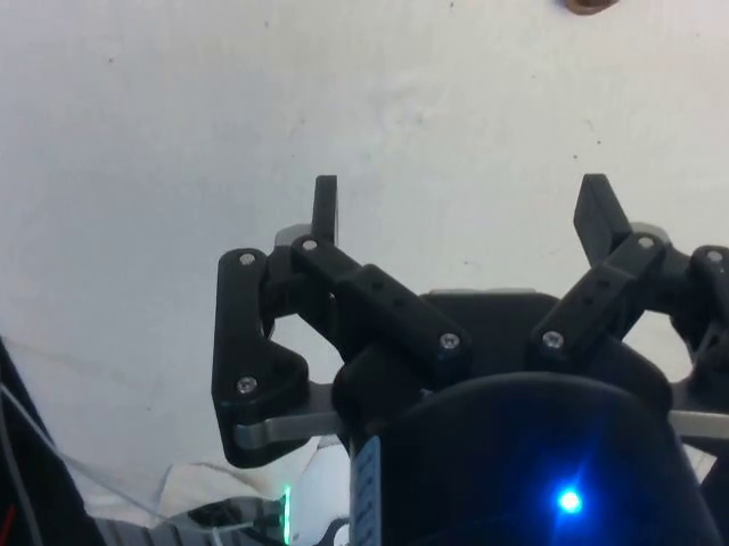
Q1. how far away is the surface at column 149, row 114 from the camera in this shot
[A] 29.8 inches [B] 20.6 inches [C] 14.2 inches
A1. B

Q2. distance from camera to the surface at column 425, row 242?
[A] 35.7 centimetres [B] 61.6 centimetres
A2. B

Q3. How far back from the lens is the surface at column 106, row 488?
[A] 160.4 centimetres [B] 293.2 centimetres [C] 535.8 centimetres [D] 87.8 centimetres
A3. D

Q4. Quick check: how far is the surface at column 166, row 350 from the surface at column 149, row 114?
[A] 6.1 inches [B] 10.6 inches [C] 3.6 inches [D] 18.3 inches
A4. B

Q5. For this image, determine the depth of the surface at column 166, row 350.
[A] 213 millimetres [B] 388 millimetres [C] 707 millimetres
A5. C

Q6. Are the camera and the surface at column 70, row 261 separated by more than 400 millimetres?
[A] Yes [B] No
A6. A

